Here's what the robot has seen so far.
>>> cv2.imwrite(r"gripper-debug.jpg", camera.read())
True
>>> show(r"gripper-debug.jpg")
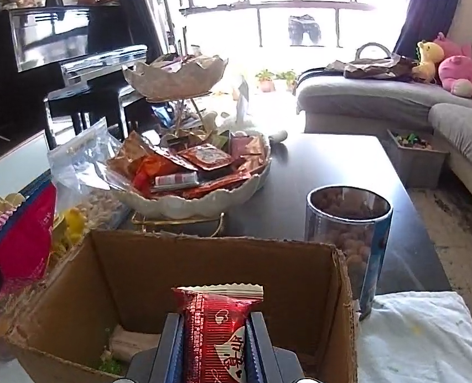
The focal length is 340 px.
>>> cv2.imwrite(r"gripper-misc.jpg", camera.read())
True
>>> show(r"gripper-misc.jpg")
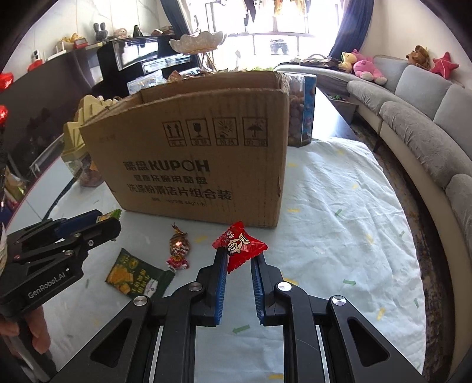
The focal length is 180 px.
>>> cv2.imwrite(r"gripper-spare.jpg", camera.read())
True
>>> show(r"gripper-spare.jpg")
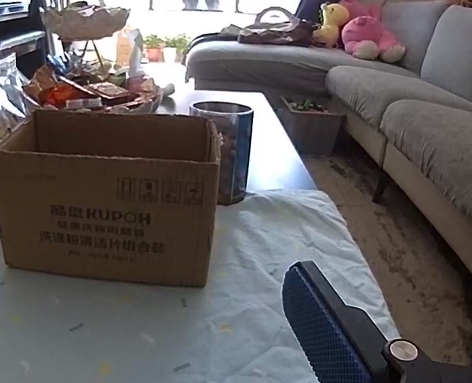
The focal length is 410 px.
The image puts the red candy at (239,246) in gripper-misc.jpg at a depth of 0.10 meters.
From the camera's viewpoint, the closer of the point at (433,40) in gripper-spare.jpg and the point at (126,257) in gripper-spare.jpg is the point at (126,257) in gripper-spare.jpg.
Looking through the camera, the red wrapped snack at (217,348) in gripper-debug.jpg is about 0.10 meters away.
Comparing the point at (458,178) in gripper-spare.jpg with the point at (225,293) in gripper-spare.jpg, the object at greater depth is the point at (458,178) in gripper-spare.jpg.
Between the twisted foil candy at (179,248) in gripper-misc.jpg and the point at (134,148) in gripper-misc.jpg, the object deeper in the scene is the twisted foil candy at (179,248) in gripper-misc.jpg.
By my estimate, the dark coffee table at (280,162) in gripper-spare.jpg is 0.80 meters from the camera.
